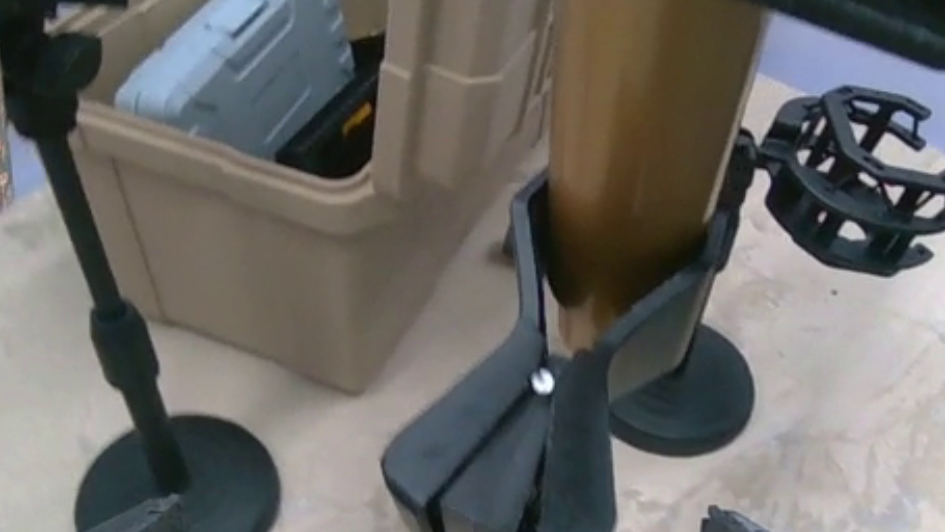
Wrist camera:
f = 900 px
**Question:** Which side of the tan case at (273, 258) do I nudge, left or right, so it ends up farther from the middle of the image?
**Answer:** Right.

**Question:** For the slowest grab of the tan case at (273, 258), should the gripper parked at the right or left edge of the picture be used?
**Answer:** Right.

